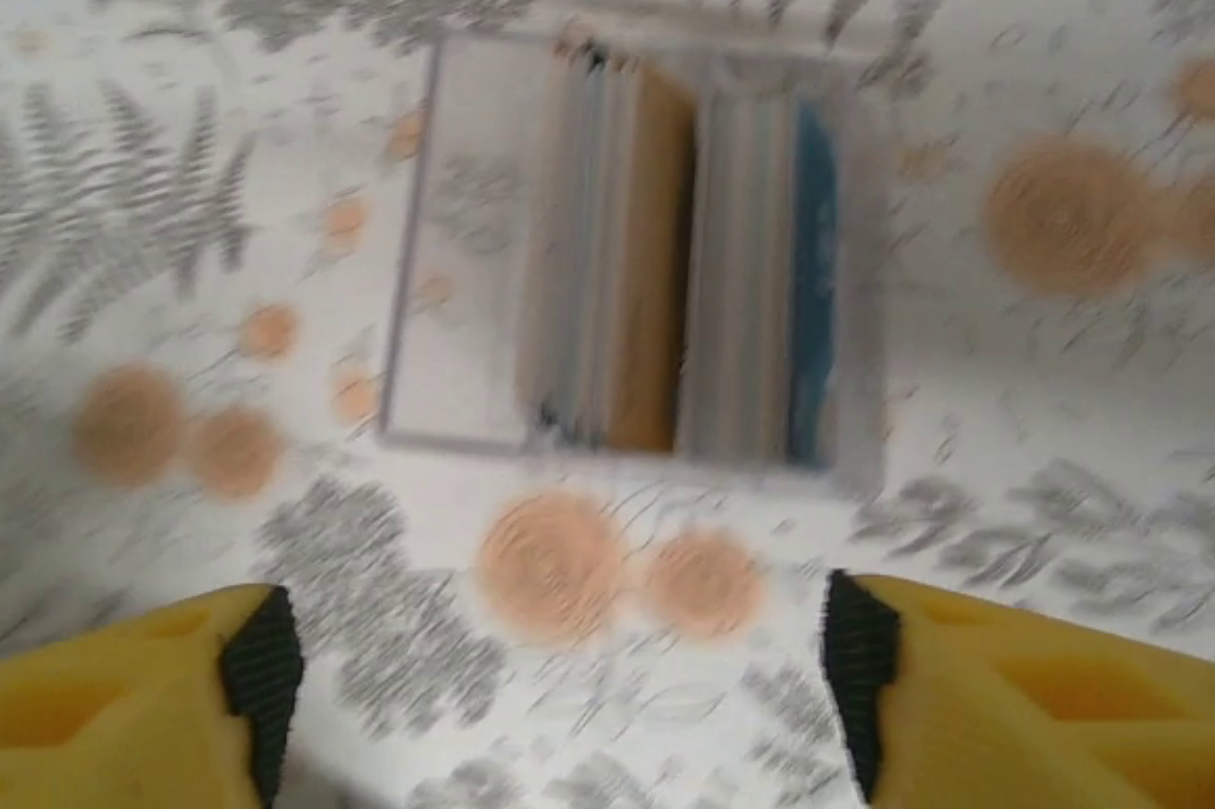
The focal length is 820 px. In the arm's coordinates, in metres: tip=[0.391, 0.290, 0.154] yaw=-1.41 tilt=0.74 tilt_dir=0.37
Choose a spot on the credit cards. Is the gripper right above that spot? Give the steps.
Credit cards: pixel (638, 256)
Spot straight below the gripper: (655, 571)
Error right in the picture ≈ 0.005 m (measured in the arm's xy plane; from this camera angle, the point appears left of the landing spot)
Error up in the picture ≈ 0.068 m
Picture right, in the arm's axes = (cos(yaw), sin(yaw)) = (cos(-1.41), sin(-1.41)) = (0.160, -0.987)
Picture up, in the arm's axes = (-sin(yaw), cos(yaw)) = (0.987, 0.160)
Move = error right × picture right + error up × picture up = 0.005 × (0.160, -0.987) + 0.068 × (0.987, 0.160) = (0.068, 0.006) m
New position = tip + move = (0.391, 0.290) + (0.068, 0.006) = (0.459, 0.296) m
Distance to move = √(0.068² + 0.006²) = 0.068 m
Lined up (within 0.02 m)? 0.068 ≥ 0.02, so no
